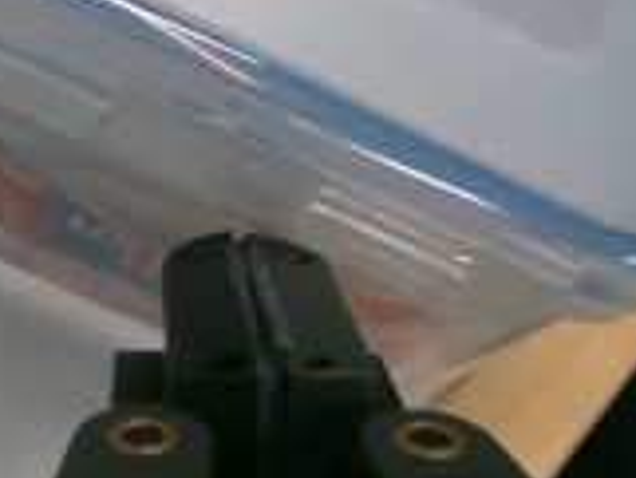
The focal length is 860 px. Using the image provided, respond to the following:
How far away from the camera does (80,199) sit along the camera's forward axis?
0.377 ft

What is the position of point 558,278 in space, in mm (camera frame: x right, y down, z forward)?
(28, 5, 106)

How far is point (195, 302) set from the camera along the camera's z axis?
0.10 meters

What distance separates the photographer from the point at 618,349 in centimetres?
21.2

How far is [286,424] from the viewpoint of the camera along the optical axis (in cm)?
8.2

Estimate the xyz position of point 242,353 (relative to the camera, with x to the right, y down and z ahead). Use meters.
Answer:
(-0.008, 0.012, 0.086)

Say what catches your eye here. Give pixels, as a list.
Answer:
- container (290,33)

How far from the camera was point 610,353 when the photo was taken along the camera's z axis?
21.0 cm

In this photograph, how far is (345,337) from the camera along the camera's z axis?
8.9cm

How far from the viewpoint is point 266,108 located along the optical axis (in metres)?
0.09

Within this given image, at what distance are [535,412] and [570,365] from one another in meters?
0.02

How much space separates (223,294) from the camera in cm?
9.7
